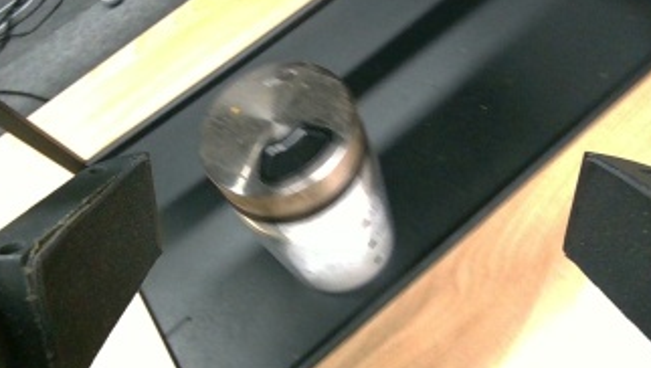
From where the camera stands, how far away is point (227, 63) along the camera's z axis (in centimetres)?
39.6

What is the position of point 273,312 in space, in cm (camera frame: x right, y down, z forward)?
(-3.4, 8.5, 29.5)

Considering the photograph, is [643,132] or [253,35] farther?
[253,35]

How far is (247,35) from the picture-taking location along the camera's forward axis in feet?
1.352

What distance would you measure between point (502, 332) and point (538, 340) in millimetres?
19

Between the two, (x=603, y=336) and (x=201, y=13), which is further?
(x=201, y=13)

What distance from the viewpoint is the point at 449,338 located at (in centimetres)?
25.1

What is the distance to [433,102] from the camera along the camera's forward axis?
32.2cm

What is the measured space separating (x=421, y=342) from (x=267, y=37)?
283mm

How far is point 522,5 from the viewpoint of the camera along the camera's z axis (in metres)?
0.343

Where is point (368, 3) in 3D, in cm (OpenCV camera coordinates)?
(3.9, -16.1, 38.4)

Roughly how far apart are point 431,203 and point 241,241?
0.139 meters

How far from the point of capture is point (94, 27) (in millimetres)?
1764

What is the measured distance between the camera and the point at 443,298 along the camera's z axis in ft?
0.859

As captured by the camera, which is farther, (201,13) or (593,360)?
(201,13)

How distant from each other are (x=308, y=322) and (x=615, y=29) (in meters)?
0.302

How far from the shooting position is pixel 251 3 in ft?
1.418
